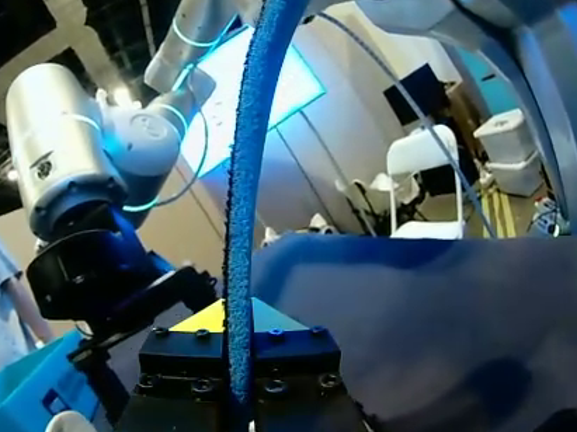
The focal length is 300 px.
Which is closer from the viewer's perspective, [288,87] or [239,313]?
[239,313]

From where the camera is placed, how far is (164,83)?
0.53m

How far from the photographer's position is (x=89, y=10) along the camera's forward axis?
2369 millimetres

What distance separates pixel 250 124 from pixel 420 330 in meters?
0.30

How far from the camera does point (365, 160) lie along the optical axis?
2.42 m

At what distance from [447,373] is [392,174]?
123.2cm

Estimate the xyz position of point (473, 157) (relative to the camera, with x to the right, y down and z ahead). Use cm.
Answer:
(163.6, -44.7, 218.8)

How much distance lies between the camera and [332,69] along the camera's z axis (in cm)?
232.6

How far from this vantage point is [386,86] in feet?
8.01

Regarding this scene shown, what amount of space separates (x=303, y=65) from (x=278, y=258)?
1322 mm

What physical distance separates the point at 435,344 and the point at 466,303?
0.186ft

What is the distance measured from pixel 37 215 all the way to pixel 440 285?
16.16 inches

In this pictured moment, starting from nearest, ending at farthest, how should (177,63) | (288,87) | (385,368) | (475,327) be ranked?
(475,327)
(385,368)
(177,63)
(288,87)

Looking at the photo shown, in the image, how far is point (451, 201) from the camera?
2203mm

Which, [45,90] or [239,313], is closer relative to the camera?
[239,313]

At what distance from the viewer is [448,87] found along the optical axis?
242.4cm

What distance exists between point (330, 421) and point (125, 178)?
1.015 feet

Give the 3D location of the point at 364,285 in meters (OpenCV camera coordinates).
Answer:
(0.116, 0.105, 0.431)

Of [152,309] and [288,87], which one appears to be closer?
[152,309]

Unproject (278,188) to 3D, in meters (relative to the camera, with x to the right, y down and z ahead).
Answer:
(-0.073, -0.204, 2.222)

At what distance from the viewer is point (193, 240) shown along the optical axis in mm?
2230

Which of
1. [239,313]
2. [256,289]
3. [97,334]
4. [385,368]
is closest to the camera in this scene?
[239,313]

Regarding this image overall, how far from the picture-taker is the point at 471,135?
2180 millimetres
